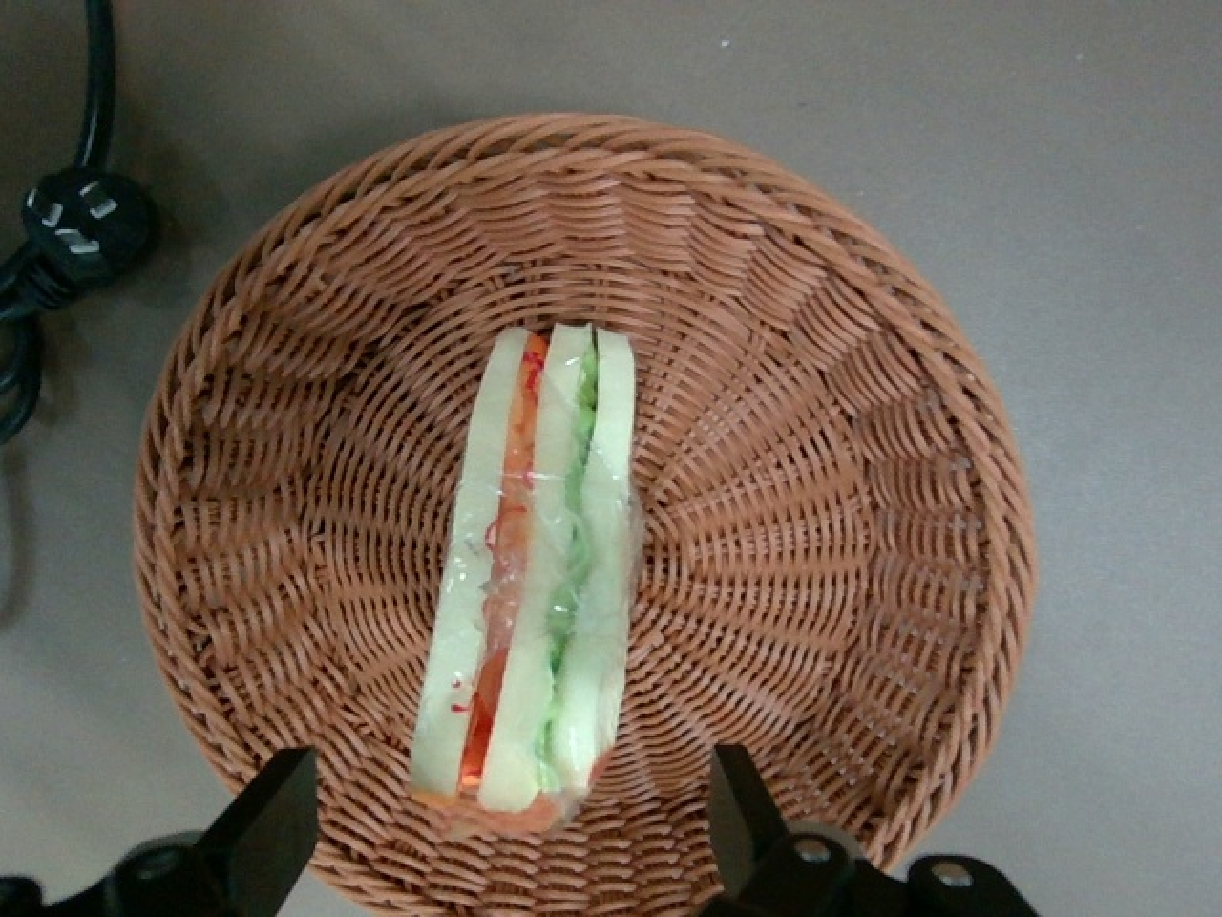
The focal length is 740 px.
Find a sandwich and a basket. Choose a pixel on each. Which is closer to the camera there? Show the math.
Sandwich: at (537, 574), depth ~ 19.9 cm
Basket: at (839, 480), depth ~ 26.8 cm
Compare the depths: 19.9 < 26.8
Closer to the camera: sandwich
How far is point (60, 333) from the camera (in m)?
0.290
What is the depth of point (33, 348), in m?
0.284
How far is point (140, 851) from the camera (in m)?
0.102
